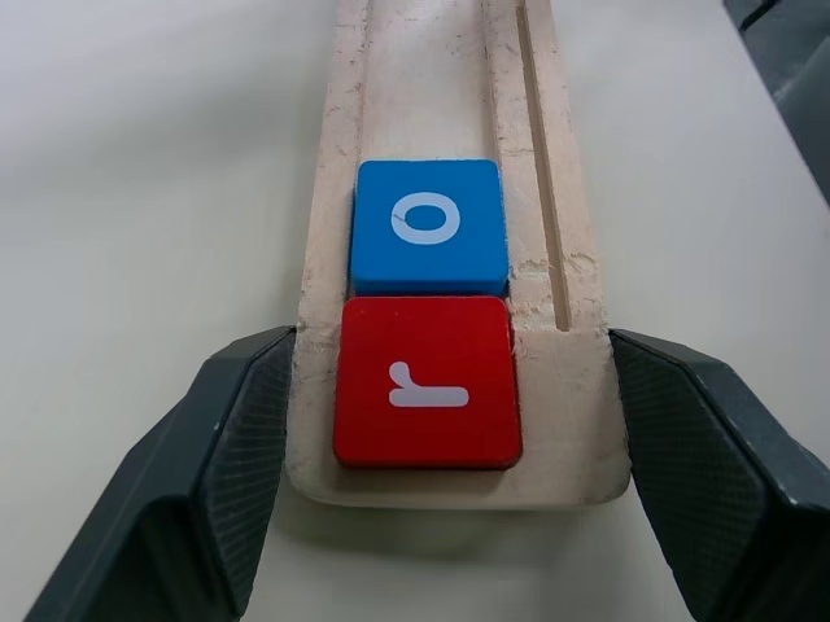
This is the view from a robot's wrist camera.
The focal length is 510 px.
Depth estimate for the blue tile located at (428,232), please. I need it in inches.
4.2in
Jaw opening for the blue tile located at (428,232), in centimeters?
3.3cm
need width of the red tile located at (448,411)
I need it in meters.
0.031m
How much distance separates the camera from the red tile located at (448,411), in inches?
3.4in
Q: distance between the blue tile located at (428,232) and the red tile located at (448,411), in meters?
0.040m
